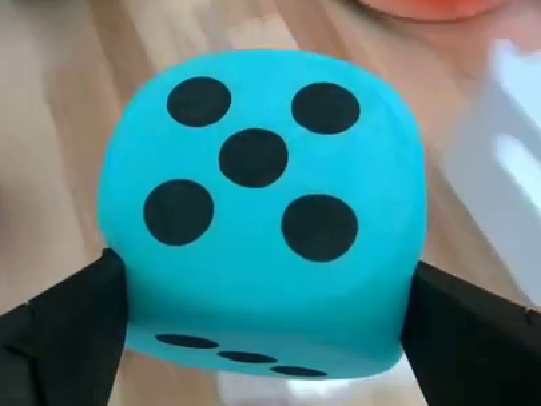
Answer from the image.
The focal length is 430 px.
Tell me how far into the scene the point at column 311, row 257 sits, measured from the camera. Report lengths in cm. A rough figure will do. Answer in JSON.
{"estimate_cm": 9}
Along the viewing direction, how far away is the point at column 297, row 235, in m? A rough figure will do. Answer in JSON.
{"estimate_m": 0.09}
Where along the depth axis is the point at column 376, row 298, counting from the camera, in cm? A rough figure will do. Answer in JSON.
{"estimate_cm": 9}
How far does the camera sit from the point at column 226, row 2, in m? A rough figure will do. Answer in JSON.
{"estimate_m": 0.32}
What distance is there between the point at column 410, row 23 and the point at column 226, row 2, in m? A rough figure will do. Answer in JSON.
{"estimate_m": 0.14}
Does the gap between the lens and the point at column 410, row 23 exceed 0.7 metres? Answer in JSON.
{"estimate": false}
